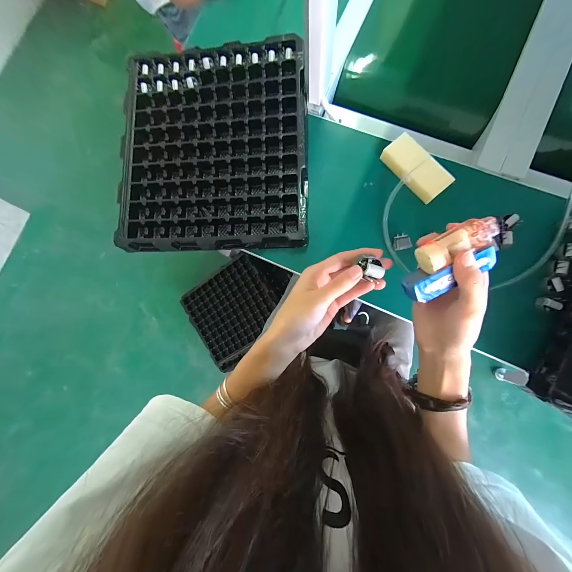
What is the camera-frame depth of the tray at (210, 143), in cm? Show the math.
Opposite edges: (210, 48), (210, 250)
Real span across the line of sight ~ 39.7 cm
Span in pixels = 250 - 48 = 202 px
Focal length ~ 240 px
Depth = focal length * real span / span in pixels = 240 * 39.7 / 202 = 47.2 cm
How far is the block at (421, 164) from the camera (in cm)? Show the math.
Opposite edges: (390, 142), (441, 192)
Real span across the line of sight ~ 12.5 cm
Span in pixels = sqrt((441 - 390)**2 + (192 - 142)**2) = 71 px
Depth = focal length * real span / span in pixels = 240 * 12.5 / 71 = 42.3 cm
